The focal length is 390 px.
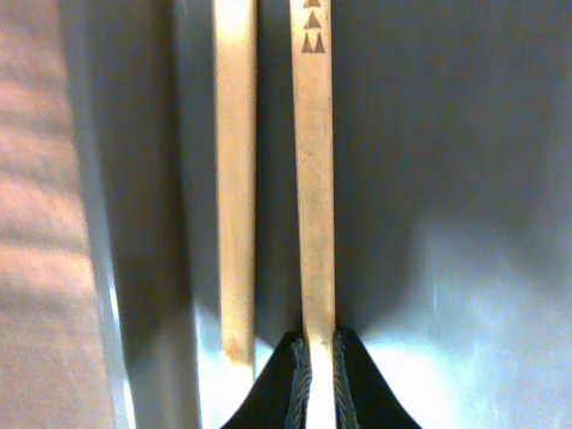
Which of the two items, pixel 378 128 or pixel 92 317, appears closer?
pixel 378 128

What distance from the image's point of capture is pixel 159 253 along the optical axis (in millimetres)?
95

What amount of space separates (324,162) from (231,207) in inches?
0.89

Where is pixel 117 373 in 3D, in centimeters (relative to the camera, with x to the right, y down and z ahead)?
(-4.6, 4.3, 10.8)

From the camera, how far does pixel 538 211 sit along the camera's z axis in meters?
0.083

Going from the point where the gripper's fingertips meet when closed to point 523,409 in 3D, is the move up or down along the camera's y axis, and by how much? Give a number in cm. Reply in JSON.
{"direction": "down", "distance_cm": 1.8}

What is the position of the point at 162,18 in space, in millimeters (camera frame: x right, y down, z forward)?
(-25, -40, 80)

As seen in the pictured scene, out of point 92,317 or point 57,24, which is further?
point 92,317

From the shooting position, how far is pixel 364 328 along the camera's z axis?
0.096 meters

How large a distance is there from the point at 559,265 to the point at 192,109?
0.299 ft

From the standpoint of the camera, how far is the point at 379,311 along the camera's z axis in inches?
3.71

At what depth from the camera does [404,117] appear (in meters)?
0.081

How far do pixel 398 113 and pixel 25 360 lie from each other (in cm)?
11.7

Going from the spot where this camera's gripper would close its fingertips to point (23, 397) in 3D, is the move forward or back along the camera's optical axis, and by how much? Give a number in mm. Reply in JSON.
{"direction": "forward", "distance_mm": 19}

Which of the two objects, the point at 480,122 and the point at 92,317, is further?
the point at 92,317

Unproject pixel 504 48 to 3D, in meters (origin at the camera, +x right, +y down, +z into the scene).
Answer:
(0.044, -0.034, 0.075)

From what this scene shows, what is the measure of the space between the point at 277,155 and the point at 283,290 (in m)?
0.033

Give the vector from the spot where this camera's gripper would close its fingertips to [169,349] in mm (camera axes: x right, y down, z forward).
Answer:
(-36, 2, 8)

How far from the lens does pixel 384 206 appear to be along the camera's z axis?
87 mm

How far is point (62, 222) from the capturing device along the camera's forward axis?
0.097 metres

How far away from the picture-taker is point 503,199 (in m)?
0.083

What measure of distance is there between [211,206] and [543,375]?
94 millimetres

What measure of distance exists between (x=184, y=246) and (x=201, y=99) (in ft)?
0.112

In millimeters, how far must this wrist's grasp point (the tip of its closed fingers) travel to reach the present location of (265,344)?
12

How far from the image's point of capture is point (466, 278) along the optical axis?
89mm
